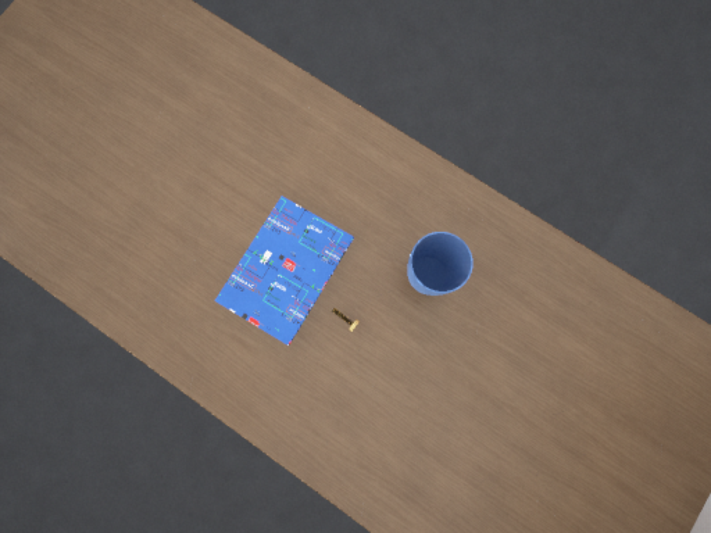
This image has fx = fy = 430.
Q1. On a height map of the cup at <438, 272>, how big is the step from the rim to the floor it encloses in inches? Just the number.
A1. 4.4

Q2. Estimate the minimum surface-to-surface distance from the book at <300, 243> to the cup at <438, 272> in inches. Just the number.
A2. 3.7

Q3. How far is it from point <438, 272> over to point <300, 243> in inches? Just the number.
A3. 8.4

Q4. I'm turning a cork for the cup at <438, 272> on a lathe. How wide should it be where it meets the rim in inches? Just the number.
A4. 2.9

